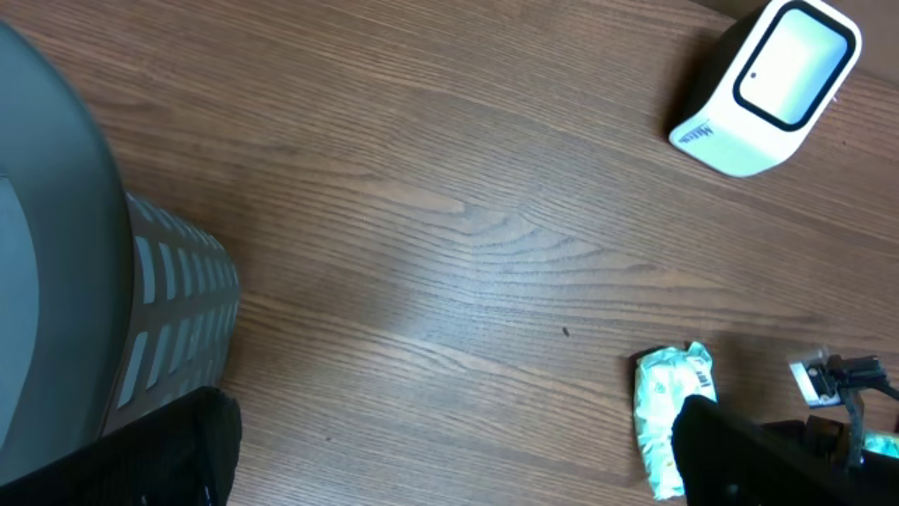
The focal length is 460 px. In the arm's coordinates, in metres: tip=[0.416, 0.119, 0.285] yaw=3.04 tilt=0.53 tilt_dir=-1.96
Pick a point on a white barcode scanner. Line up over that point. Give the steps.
White barcode scanner: at (784, 55)
Going straight down, the gripper lands at: (391, 311)
Offset right in the picture ≈ 0.300 m
Offset up in the picture ≈ 0.207 m
Picture right, in the arm's axes = (cos(yaw), sin(yaw)) = (cos(3.04), sin(3.04)) = (-0.995, 0.101)
Picture up, in the arm's axes = (-sin(yaw), cos(yaw)) = (-0.101, -0.995)
Move = offset right · picture right + offset up · picture up = 0.300 · (-0.995, 0.101) + 0.207 · (-0.101, -0.995) = (-0.319, -0.176) m
New position = tip + move = (0.416, 0.119) + (-0.319, -0.176) = (0.097, -0.057) m
Distance to move = √((-0.319)² + (-0.176)²) = 0.364 m
Lined up to begin with (within 0.02 m)? 0.364 ≥ 0.02, so no
